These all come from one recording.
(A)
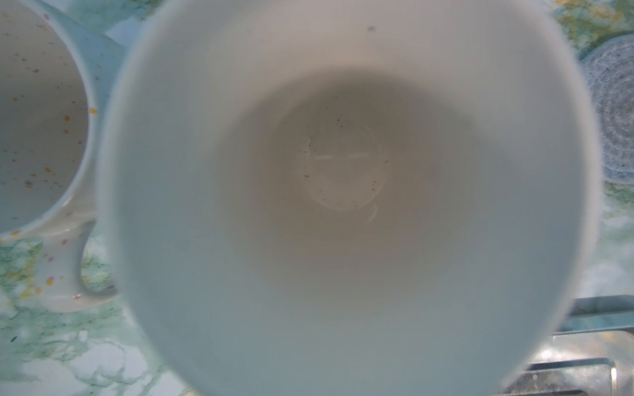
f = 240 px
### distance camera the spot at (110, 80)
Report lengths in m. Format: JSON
{"estimate_m": 0.099}

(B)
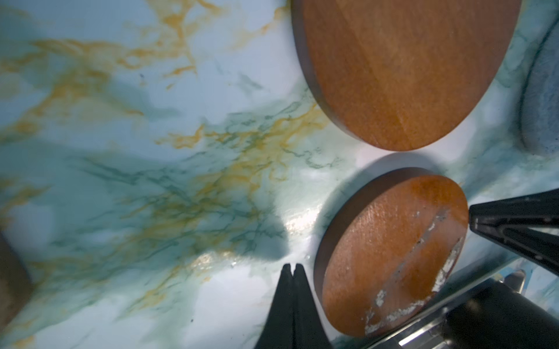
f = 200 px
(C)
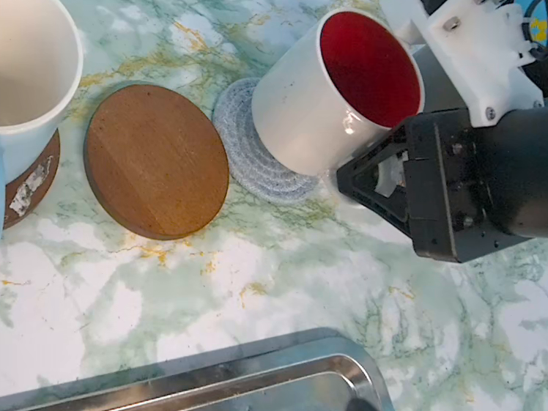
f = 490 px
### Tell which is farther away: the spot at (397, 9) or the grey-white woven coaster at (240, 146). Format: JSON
{"estimate": "grey-white woven coaster at (240, 146)"}

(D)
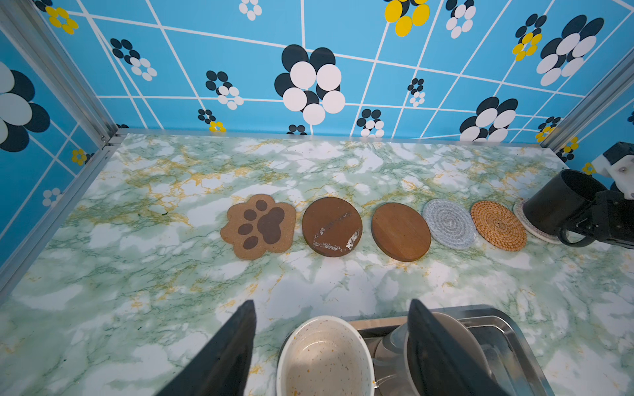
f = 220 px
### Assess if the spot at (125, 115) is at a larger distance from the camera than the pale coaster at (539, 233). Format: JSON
{"estimate": true}

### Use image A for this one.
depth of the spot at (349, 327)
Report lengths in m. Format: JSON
{"estimate_m": 0.070}

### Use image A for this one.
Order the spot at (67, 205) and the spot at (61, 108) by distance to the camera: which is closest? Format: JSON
{"estimate": "spot at (67, 205)"}

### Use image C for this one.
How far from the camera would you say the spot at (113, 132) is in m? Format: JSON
{"estimate_m": 0.323}

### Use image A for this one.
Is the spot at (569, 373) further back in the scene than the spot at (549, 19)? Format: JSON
{"estimate": true}

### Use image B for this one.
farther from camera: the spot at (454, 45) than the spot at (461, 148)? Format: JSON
{"estimate": false}

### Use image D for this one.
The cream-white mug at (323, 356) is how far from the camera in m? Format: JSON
{"estimate_m": 0.282}

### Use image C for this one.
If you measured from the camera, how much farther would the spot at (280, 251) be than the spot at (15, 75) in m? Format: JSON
{"estimate_m": 0.154}

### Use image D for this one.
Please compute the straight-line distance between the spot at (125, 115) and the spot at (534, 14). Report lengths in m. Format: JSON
{"estimate_m": 0.899}

